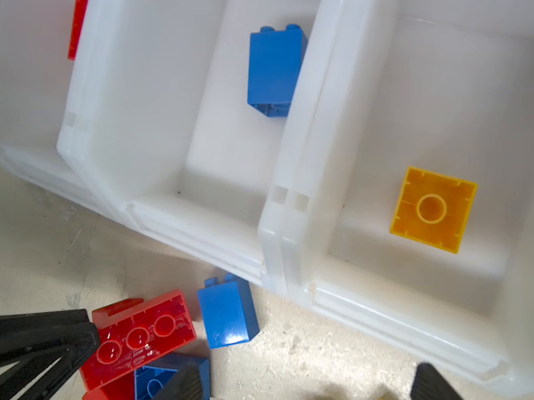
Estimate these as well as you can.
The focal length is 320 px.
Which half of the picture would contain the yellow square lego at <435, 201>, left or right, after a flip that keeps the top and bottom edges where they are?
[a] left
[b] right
[a] left
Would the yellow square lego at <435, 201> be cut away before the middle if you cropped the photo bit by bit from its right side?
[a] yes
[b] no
[a] yes
